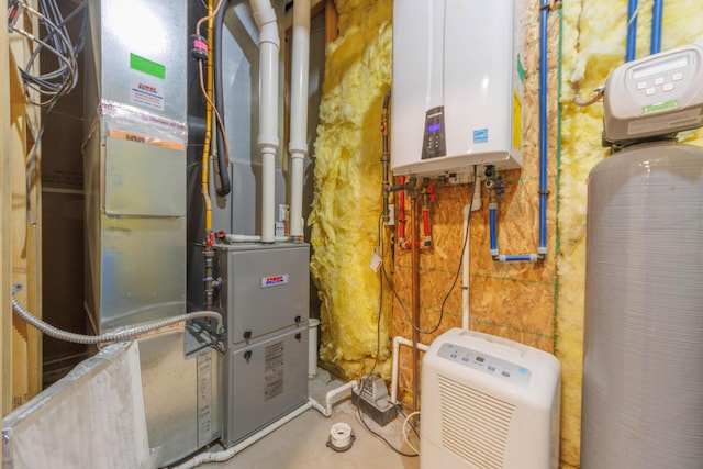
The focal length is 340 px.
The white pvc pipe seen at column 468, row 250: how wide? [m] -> 0.03
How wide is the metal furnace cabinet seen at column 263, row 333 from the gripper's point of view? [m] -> 0.38
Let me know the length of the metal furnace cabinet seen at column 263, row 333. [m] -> 0.89
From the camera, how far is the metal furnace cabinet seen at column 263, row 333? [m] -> 1.61
